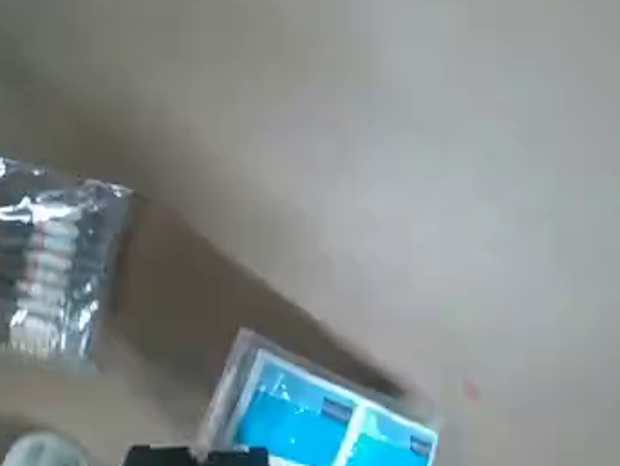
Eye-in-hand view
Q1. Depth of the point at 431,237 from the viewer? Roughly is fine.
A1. 0.26 m.

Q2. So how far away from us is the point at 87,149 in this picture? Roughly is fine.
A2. 0.24 m.

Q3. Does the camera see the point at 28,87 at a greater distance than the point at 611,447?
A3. No.

